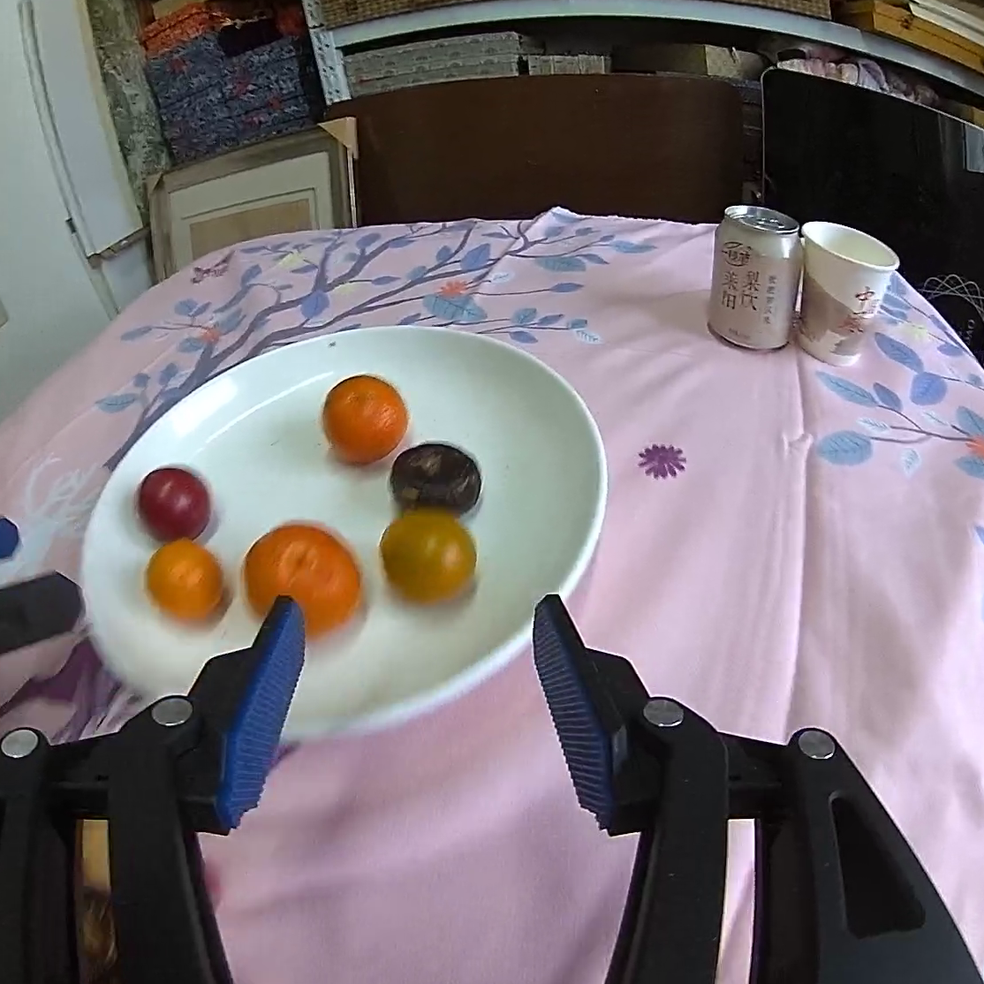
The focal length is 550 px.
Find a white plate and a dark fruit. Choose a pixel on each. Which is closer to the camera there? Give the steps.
White plate: at (248, 432), depth ~ 31.9 cm
Dark fruit: at (440, 476), depth ~ 23.8 cm
Compare the depths: 23.8 < 31.9
Answer: dark fruit
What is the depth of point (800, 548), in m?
0.202
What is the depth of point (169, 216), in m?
1.263
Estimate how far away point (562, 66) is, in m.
0.861
